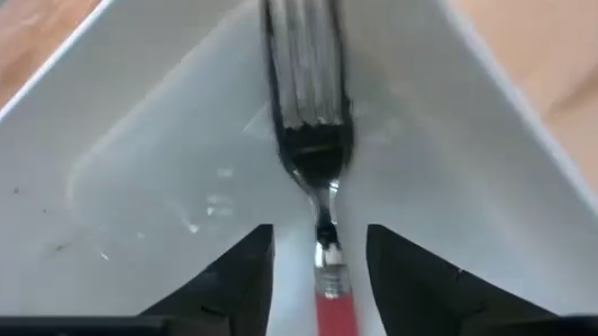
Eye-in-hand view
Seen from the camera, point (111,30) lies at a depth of 12.4 centimeters.
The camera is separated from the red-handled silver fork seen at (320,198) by 12.9 centimeters.
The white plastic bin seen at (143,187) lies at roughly 13.2 centimeters from the camera.
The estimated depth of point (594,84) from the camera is 12.7 centimeters.
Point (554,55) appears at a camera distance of 12.5 centimeters.
